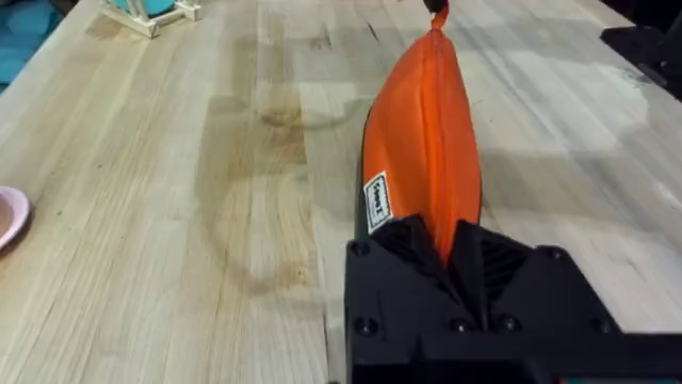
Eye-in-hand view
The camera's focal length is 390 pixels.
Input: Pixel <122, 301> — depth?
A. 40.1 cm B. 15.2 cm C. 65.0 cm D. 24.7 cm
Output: D
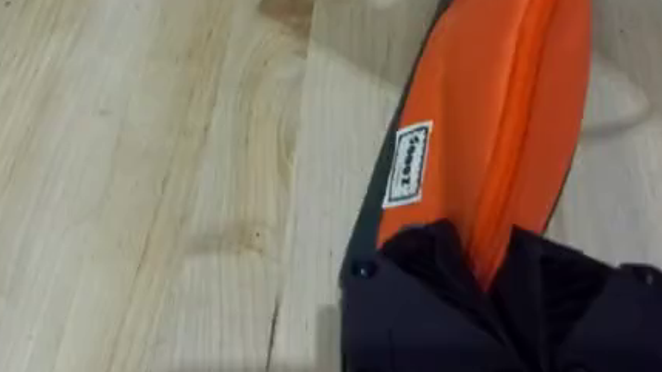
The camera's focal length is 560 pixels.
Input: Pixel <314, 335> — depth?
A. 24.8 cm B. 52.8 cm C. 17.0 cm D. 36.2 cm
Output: A
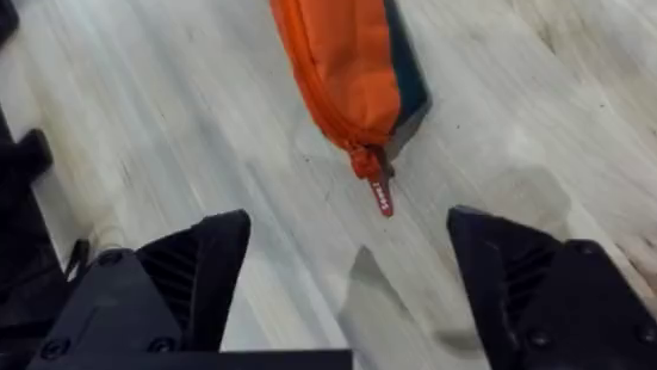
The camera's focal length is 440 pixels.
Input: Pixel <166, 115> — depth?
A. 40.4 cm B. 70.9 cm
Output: A
